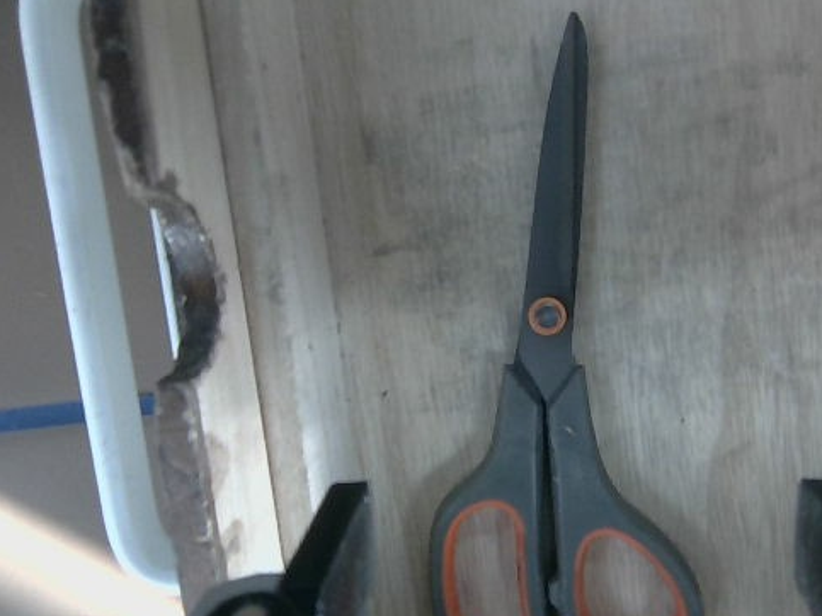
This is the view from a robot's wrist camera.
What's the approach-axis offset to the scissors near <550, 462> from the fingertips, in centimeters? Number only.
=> 6.1
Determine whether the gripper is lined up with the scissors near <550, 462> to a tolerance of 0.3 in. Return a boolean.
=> False
